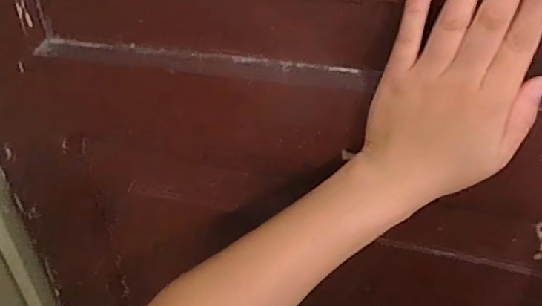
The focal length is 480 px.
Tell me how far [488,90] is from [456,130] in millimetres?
28

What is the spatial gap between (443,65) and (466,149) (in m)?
0.052

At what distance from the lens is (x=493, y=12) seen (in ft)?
0.879

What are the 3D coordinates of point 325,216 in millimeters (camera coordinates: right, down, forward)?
(37, 43, 322)

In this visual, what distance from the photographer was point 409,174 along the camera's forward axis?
307mm

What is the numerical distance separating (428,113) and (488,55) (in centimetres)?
4.4

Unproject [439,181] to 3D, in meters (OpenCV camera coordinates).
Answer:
(0.107, 0.019, 0.306)

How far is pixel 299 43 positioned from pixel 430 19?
361 mm

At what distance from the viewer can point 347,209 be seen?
1.049 ft

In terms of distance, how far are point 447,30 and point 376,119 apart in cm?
6.8

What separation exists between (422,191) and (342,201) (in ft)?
0.170

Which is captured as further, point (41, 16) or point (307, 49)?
point (307, 49)

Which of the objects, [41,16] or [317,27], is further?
[317,27]

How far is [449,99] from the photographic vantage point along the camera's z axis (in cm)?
28.8

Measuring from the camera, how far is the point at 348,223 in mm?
318

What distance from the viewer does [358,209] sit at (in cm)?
31.8

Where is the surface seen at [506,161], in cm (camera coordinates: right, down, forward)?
(14.4, 0.6, 29.7)

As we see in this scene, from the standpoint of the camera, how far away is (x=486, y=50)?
0.277 meters

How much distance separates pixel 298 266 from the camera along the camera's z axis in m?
0.318

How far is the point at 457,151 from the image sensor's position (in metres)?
0.296
